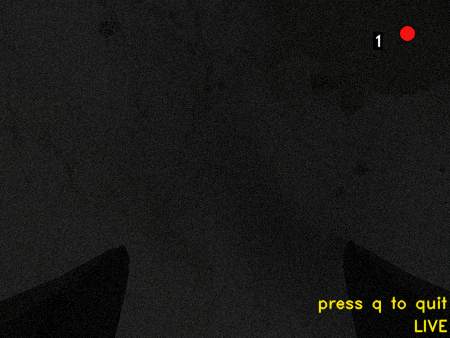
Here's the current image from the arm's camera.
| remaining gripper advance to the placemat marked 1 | 23 mm |
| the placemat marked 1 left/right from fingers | right: 49 mm |
